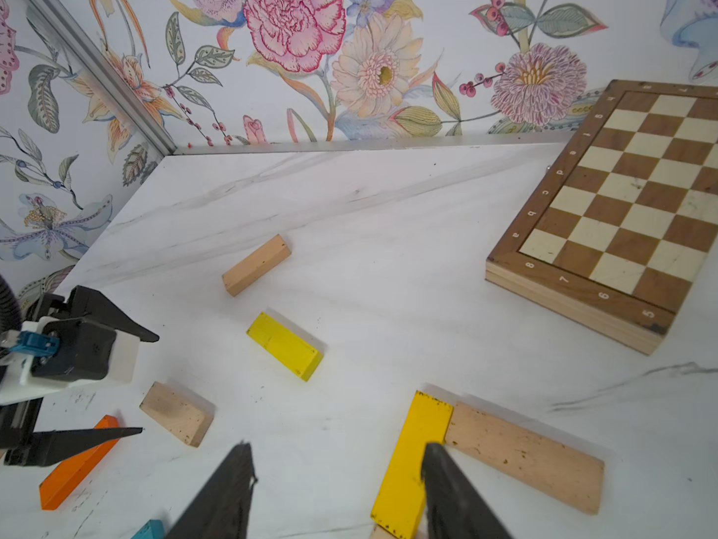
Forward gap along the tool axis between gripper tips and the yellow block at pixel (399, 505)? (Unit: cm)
7.7 centimeters.
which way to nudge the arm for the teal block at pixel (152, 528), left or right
Left.
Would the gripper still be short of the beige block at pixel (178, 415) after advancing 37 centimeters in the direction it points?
No.
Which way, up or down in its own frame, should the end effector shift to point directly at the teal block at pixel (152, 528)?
Down.
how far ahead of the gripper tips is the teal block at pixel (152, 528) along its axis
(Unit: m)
0.100 meters.
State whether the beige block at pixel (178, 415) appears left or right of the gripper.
Left.
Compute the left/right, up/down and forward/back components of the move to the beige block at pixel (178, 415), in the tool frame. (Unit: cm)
Left: 15.8 centimeters, down: 17.8 centimeters, forward: 17.6 centimeters.
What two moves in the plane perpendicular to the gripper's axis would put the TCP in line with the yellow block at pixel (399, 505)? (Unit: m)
Right: 0.044 meters, down: 0.147 meters.
